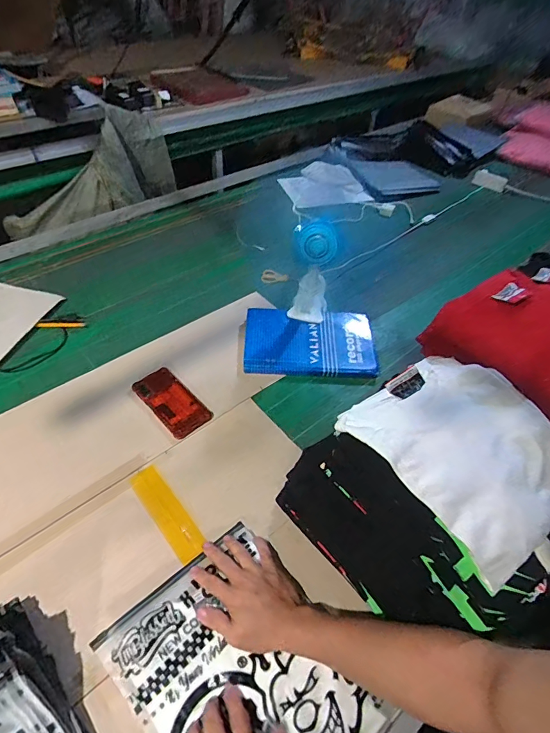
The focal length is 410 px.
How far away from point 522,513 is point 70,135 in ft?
5.851

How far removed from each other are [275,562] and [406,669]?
0.220m

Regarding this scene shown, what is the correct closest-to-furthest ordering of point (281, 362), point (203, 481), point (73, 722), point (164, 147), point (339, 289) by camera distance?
point (73, 722), point (203, 481), point (281, 362), point (339, 289), point (164, 147)

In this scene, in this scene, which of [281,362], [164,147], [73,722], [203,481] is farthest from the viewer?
[164,147]

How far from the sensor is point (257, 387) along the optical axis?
83.3 centimetres

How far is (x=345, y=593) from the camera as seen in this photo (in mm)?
594

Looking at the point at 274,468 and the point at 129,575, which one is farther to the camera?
the point at 274,468

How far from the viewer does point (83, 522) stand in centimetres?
65.1

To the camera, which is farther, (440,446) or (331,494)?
(331,494)

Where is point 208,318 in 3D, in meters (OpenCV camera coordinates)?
(-0.165, -0.117, 1.003)

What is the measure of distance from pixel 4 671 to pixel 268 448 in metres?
0.446

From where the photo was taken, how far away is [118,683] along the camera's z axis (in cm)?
50.2

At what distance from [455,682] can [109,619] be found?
1.433ft

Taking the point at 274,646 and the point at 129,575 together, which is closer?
the point at 274,646

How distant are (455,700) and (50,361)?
2.839ft

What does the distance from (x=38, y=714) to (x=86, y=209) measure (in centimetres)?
165.8

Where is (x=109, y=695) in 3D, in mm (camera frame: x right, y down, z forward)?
(-202, 402, 497)

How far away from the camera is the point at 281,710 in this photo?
0.492 m

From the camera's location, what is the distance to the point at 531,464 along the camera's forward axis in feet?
1.655

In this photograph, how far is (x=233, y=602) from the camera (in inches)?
21.42

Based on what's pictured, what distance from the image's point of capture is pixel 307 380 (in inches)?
33.32

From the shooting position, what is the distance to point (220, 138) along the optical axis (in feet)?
6.269

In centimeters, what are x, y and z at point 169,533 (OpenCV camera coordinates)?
(-16.3, 25.8, 63.0)
